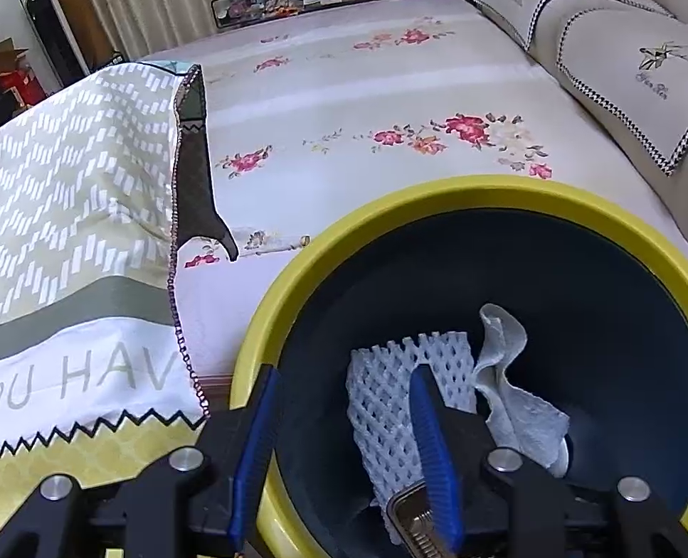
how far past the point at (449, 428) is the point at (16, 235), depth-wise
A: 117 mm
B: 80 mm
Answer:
A
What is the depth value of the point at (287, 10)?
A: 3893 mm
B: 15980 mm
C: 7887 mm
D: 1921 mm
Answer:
D
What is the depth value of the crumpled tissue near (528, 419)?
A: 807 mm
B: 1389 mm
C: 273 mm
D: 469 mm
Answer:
C
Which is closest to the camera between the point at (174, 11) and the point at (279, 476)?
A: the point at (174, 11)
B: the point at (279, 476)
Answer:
B
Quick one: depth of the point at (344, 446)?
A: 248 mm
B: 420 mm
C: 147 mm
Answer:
A
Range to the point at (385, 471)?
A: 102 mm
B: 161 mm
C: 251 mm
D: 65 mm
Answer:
C
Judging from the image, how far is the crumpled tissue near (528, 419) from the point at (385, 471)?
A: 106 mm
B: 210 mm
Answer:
A
